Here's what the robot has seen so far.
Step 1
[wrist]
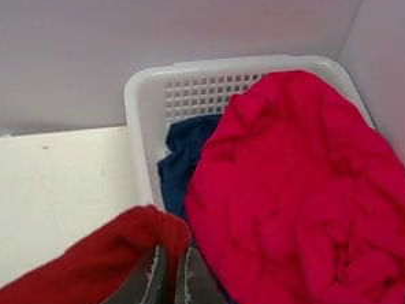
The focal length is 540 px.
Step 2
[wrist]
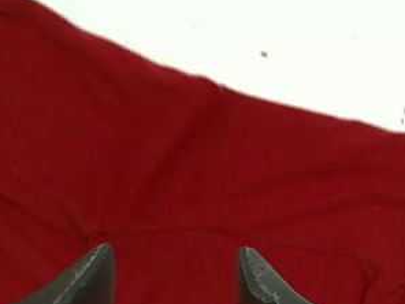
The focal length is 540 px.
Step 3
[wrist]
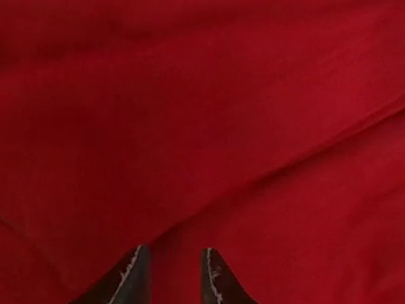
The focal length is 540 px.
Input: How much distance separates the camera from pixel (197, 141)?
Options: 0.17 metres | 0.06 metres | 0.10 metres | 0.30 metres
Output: 0.17 metres
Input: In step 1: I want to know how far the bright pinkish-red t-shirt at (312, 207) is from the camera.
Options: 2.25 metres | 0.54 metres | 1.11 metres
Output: 0.54 metres
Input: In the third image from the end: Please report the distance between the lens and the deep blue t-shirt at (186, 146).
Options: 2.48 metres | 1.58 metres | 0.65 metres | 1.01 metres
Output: 0.65 metres
